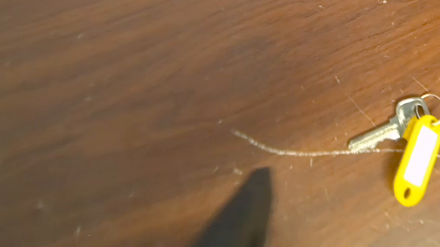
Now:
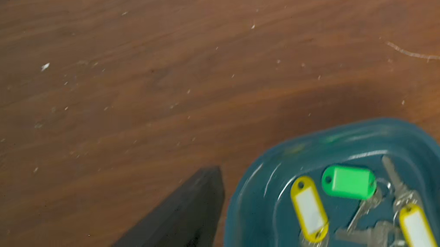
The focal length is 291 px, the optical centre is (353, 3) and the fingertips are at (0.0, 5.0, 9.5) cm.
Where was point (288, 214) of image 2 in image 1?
out of view
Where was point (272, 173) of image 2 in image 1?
out of view
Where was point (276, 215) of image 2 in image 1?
out of view
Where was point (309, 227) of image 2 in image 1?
out of view
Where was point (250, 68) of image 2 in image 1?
out of view
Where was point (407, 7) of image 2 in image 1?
[277, 51]
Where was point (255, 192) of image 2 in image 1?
out of view
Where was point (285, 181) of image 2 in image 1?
out of view
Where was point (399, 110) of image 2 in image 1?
out of view
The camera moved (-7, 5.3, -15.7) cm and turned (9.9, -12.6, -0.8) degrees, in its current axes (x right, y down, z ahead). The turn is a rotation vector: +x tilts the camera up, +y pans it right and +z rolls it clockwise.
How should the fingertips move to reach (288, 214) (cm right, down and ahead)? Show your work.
In image 1: out of view, so can't triangulate
Depth ≈ 24.5 cm
Right of the camera ≈ -5.5 cm
Down from the camera ≈ 16.6 cm
From the fingertips = (right, down, depth) − fingertips = (-5.5, 16.6, 24.5) − (0.0, 5.0, 9.5) = (-5.5, 11.6, 15.0) cm
Would closing now pinch that exact spot? no
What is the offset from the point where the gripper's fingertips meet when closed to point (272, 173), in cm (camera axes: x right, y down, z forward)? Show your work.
In image 1: out of view, so can't triangulate
Depth ≈ 22.6 cm
Right of the camera ≈ -6.3 cm
Down from the camera ≈ 12.3 cm
From the fingertips = (right, down, depth) − fingertips = (-6.3, 12.3, 22.6) − (0.0, 5.0, 9.5) = (-6.3, 7.3, 13.1) cm
Would closing now pinch that exact spot? no
